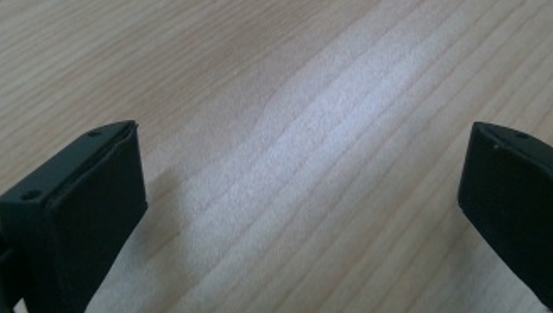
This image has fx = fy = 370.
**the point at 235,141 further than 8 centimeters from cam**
yes

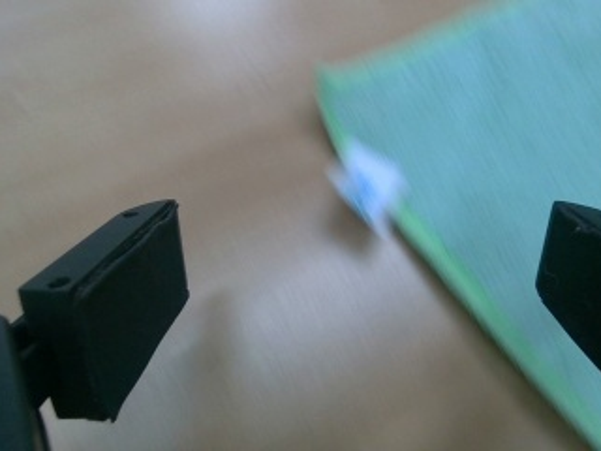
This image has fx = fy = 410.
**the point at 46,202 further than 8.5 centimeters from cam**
yes

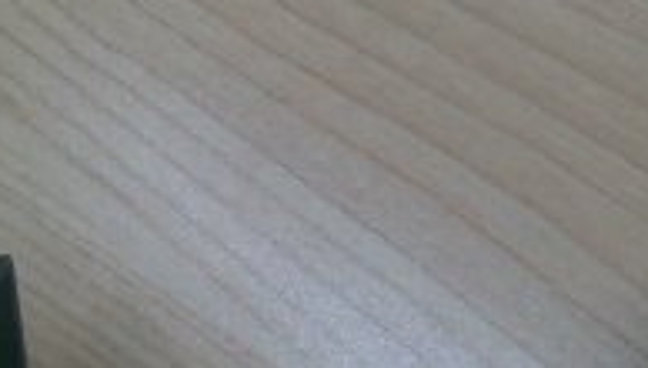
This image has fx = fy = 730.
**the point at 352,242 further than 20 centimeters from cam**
no

